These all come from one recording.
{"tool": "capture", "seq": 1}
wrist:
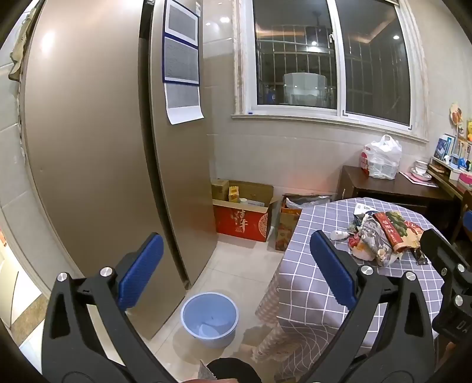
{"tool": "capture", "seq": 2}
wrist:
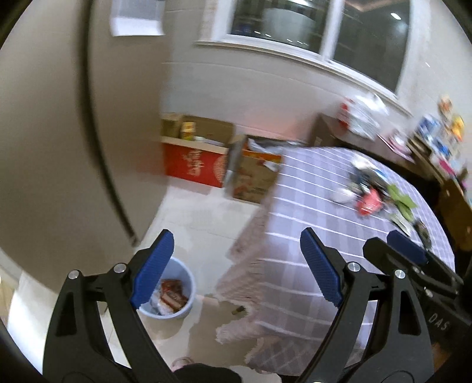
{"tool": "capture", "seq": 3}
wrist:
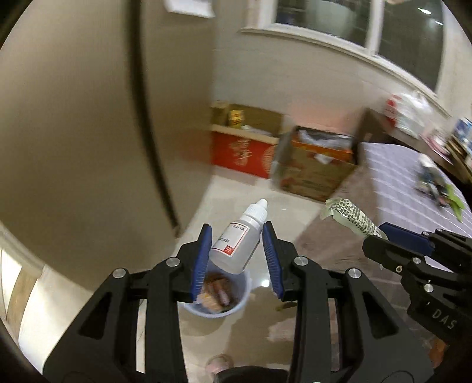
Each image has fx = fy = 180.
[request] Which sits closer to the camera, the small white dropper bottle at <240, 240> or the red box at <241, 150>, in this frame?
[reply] The small white dropper bottle, by the look of it.
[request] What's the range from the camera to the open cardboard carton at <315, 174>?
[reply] Roughly 103.0 cm from the viewpoint.
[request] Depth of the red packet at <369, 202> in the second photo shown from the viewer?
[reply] I'd estimate 27.2 cm.
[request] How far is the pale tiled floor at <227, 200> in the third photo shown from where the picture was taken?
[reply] 112.3 cm.
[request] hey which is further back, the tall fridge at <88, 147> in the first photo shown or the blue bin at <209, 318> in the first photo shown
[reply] That would be the blue bin.
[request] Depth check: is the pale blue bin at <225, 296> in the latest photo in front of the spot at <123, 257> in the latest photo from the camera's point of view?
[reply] no
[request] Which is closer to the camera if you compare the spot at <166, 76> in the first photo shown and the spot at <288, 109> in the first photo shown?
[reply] The spot at <166, 76> in the first photo shown sits closer.
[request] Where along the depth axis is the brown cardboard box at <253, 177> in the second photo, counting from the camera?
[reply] The brown cardboard box at <253, 177> in the second photo sits about 112.2 cm away.
